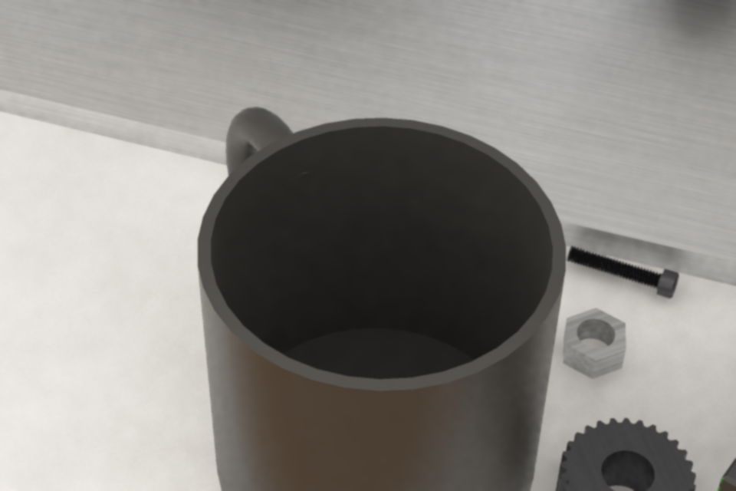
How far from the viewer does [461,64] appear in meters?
0.513

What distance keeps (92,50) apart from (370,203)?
0.478 ft

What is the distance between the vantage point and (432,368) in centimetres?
43.8

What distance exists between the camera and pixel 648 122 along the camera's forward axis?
1.628 ft

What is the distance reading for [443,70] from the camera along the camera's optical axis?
51.1cm

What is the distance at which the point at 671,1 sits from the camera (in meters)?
0.535

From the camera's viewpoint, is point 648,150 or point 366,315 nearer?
point 366,315

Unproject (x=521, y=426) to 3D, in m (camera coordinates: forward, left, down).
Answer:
(0.374, -0.035, 0.042)

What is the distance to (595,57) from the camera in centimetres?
51.6

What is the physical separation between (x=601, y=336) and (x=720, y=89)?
10.4cm

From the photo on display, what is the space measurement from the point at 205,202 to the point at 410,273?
0.084m

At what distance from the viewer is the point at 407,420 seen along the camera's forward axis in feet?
1.134

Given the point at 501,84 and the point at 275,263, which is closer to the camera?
the point at 275,263

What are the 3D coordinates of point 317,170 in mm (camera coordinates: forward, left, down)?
(398, 12, -18)

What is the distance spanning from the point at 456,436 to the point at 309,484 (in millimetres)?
37

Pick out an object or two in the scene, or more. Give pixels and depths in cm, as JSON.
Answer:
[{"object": "nut", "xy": [596, 330], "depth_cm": 44.8}]

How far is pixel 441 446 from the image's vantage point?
0.355 meters

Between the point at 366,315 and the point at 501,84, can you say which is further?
the point at 501,84
